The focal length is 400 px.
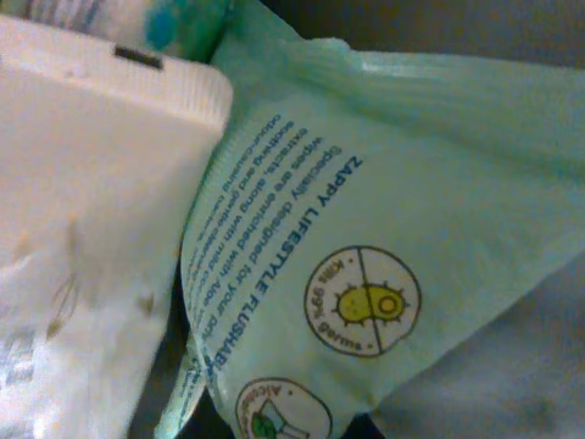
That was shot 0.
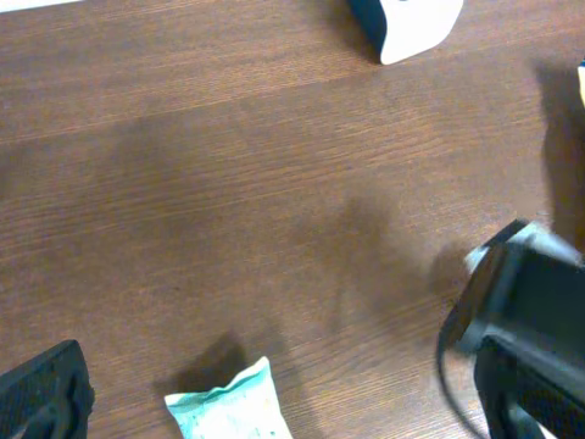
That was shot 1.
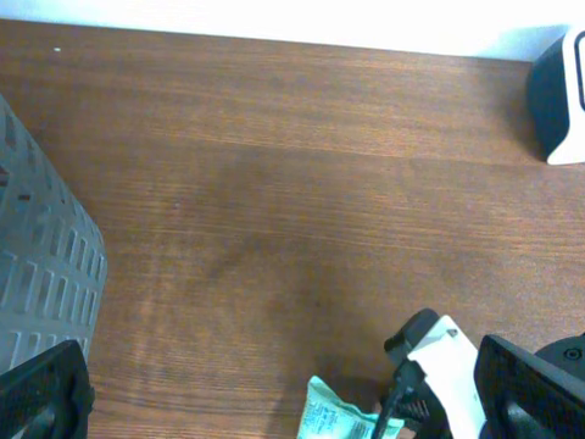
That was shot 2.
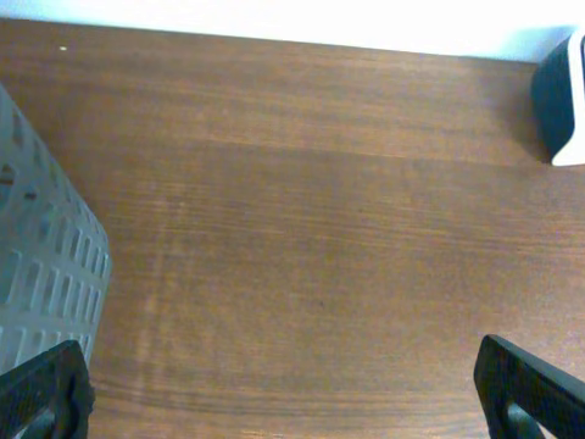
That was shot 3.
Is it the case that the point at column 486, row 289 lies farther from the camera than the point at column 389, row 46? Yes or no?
No.
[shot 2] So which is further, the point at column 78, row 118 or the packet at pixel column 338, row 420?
point at column 78, row 118
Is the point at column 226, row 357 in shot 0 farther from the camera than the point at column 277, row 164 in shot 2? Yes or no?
No.
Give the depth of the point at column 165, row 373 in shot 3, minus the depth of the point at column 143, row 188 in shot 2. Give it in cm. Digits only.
-5.8
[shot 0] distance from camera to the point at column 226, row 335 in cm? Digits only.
7.7
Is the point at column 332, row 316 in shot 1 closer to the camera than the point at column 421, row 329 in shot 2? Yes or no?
No.
